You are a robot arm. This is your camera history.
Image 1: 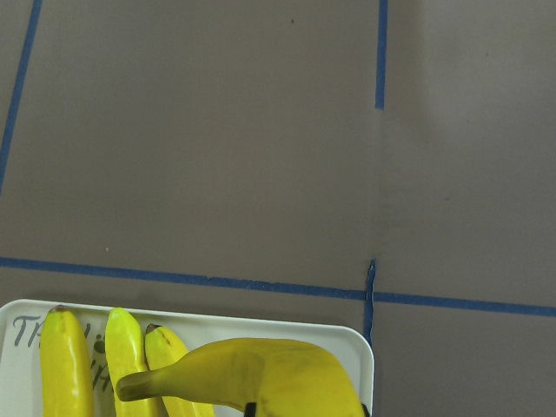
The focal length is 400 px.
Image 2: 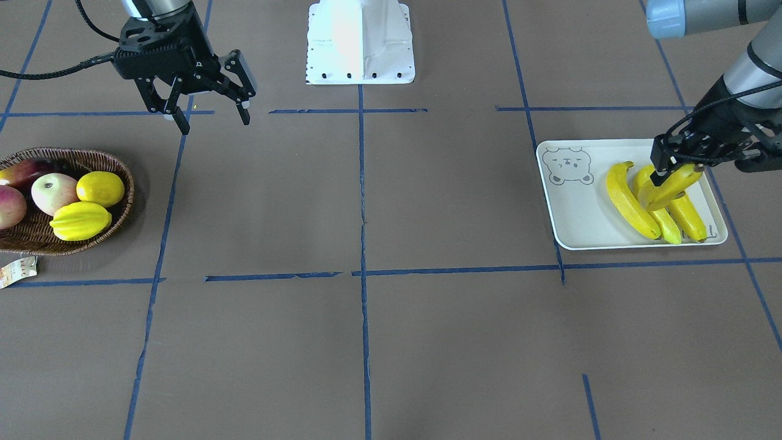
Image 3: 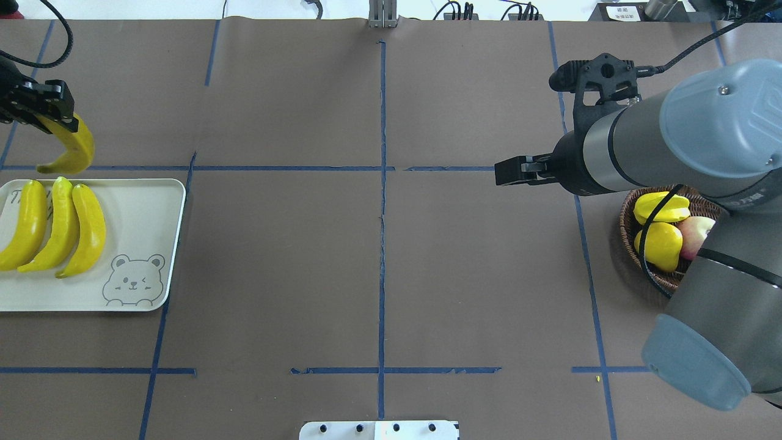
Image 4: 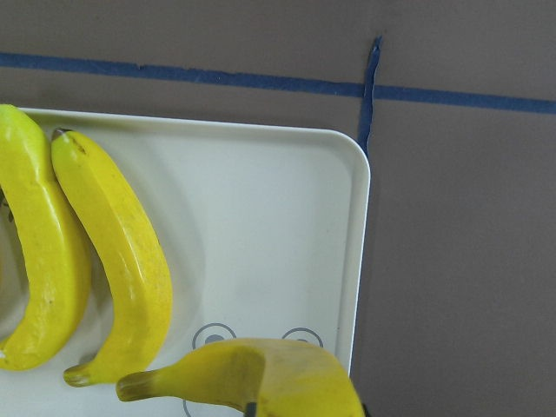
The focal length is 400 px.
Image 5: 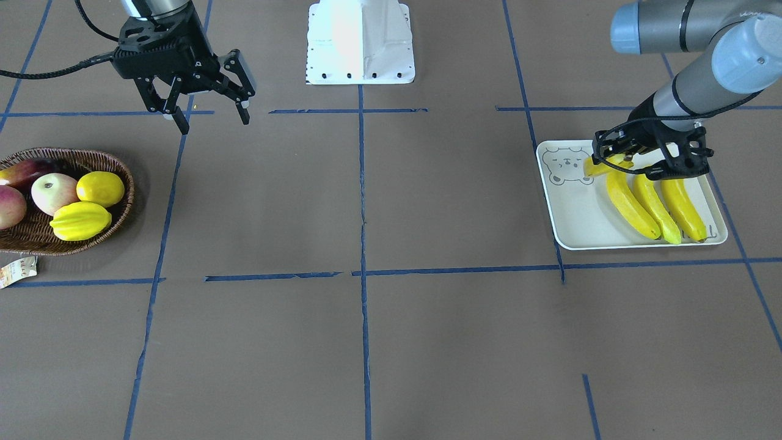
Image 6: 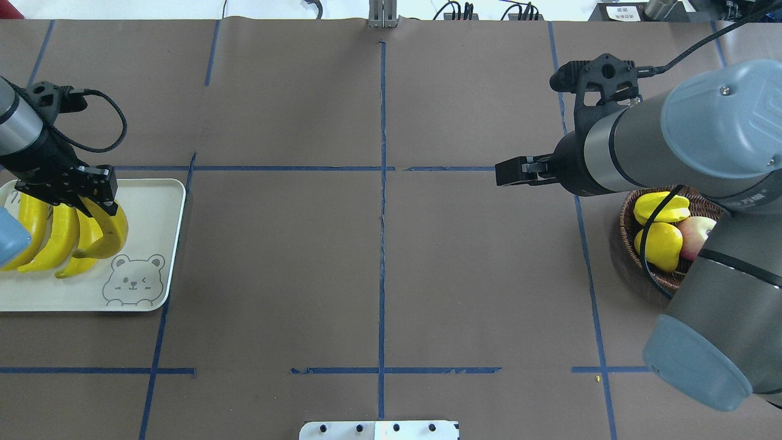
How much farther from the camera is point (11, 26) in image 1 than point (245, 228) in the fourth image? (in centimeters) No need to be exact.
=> 16 cm
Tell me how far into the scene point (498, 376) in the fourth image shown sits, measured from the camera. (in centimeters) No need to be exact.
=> 34 cm
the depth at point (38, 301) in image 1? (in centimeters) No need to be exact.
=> 40 cm
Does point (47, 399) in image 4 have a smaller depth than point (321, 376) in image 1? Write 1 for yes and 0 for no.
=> 0
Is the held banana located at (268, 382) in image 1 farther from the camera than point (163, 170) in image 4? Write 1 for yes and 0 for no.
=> 0
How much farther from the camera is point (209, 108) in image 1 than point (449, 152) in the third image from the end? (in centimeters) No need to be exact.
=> 14 cm
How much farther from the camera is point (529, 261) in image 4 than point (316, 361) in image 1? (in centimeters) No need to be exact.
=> 13 cm
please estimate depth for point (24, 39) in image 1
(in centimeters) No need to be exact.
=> 46 cm
